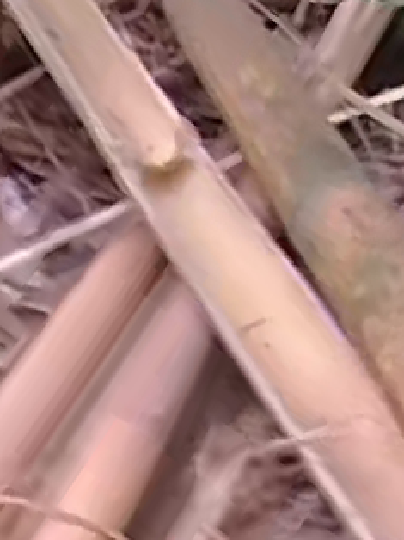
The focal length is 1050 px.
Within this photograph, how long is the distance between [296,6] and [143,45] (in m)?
0.148

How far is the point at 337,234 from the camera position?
648 millimetres

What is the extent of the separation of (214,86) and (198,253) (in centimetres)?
14.7

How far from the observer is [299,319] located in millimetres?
664

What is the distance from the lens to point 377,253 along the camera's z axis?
0.627 m

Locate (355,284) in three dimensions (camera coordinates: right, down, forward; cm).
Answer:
(9.0, 0.8, 62.6)

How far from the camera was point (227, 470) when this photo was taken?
2.219 ft

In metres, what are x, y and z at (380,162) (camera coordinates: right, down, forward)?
(0.147, -0.089, 0.867)

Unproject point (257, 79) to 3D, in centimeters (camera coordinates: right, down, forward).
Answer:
(3.9, -13.5, 74.1)

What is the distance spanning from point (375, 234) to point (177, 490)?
0.617 ft

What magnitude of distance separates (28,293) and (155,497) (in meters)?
0.229

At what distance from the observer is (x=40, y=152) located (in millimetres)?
822

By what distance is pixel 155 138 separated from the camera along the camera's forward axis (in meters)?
0.732

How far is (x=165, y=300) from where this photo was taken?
26.05 inches

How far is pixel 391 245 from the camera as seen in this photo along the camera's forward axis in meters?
0.630

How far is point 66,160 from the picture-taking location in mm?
852
